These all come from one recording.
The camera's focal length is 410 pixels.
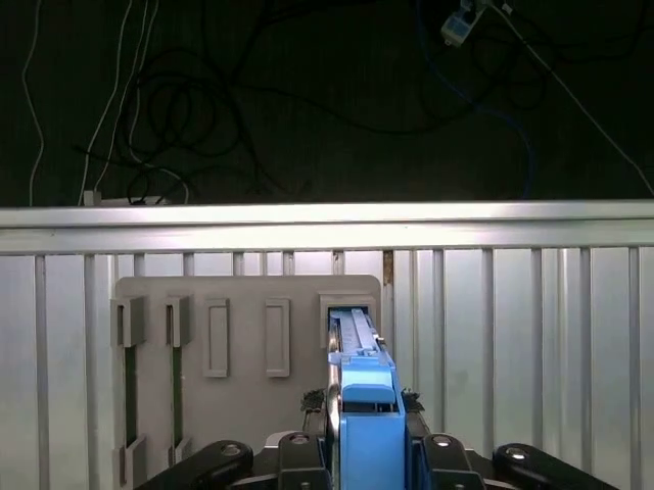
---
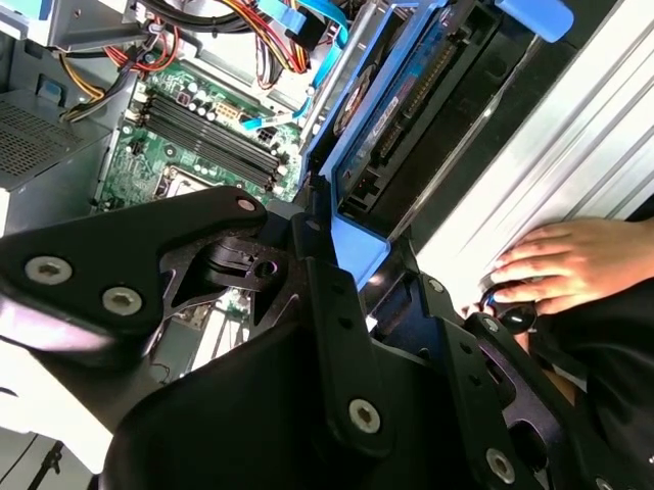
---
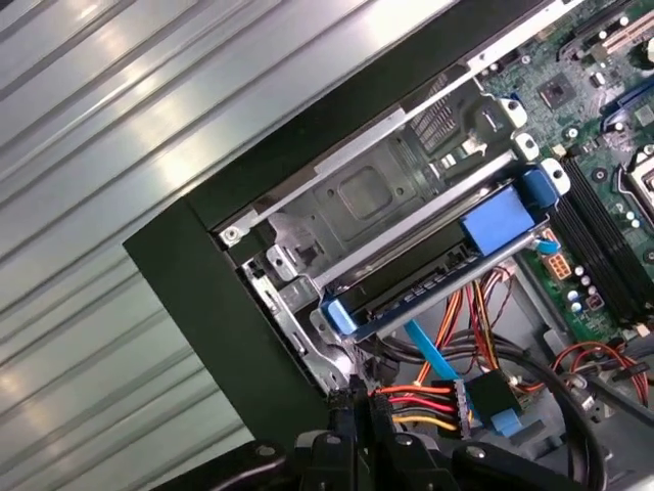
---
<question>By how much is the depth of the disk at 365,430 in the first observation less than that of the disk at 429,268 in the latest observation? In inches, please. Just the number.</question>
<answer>2.5</answer>
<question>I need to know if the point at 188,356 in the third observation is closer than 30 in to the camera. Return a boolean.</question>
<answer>True</answer>
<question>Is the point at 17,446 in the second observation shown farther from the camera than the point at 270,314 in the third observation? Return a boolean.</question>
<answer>True</answer>
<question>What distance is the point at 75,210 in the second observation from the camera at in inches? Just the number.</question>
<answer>16.0</answer>
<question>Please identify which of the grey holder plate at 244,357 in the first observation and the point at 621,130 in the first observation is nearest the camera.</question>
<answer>grey holder plate at 244,357 in the first observation</answer>
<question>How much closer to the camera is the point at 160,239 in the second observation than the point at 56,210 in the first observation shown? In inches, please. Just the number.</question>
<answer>9.4</answer>
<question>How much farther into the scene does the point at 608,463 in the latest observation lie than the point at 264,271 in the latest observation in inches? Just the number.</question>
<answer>2.3</answer>
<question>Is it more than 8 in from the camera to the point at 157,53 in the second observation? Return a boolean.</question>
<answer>True</answer>
